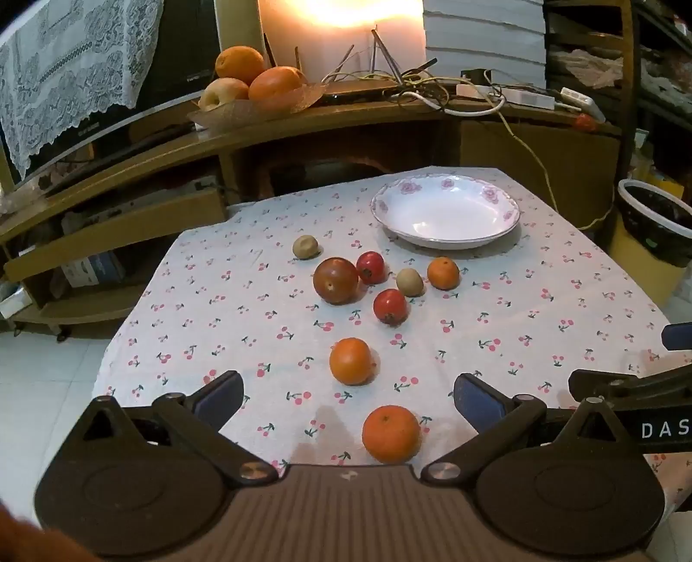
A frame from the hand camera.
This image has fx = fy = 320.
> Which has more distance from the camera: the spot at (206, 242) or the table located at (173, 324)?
the spot at (206, 242)
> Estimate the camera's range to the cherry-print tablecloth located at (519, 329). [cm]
24.5 centimeters
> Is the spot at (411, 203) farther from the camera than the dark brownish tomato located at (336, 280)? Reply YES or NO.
YES
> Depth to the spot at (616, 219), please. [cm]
53.1 centimeters
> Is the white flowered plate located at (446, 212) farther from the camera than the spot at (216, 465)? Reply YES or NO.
YES
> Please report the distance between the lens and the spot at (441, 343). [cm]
24.9 centimeters
